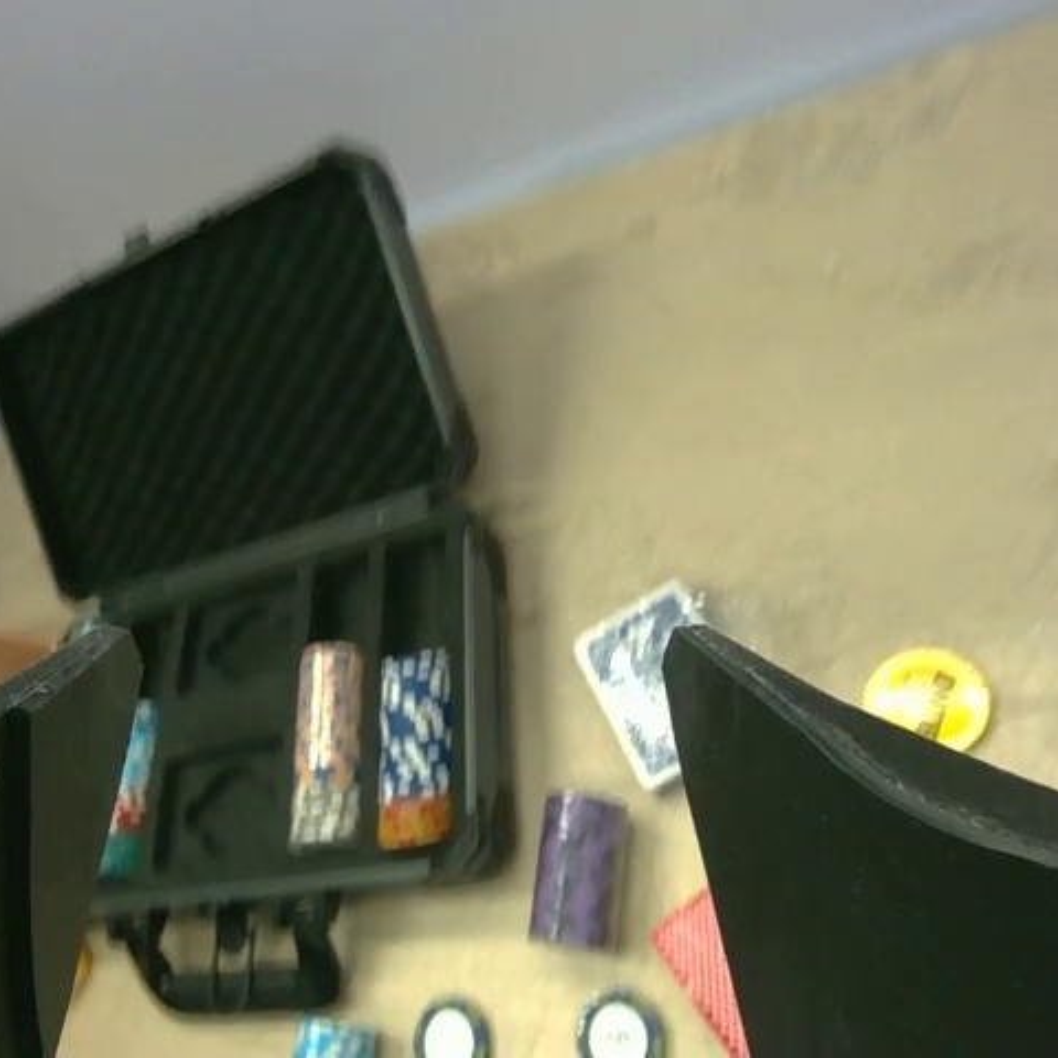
**Question:** depth of the handle
**Answer:** Judging by eye, the handle is 51.9 cm from the camera.

**Question:** Does the width of the lid at pixel (225, 395) exceed 40 cm? True or false?
**Answer:** False

**Question:** Which one is less deep in the scene, the lid at pixel (225, 395) or the blue-rimmed chip at pixel (452, 1015)?
**Answer:** Of the lid at pixel (225, 395) and the blue-rimmed chip at pixel (452, 1015), the one in front from the camera's view is the blue-rimmed chip.

